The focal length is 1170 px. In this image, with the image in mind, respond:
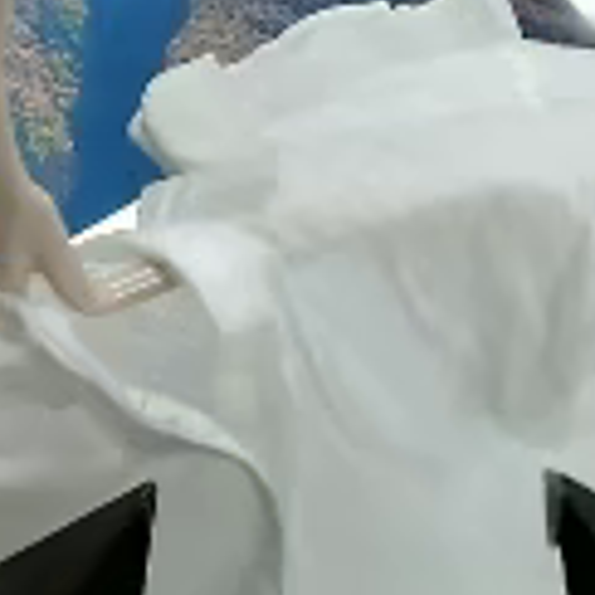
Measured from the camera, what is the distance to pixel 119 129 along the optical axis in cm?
69.4

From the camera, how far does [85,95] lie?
27.56 inches

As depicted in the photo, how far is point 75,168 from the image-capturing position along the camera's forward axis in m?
0.678

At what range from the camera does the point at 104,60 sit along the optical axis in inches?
28.07

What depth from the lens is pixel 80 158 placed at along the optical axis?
0.681 m

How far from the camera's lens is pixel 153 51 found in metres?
0.723

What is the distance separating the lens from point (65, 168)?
676 mm
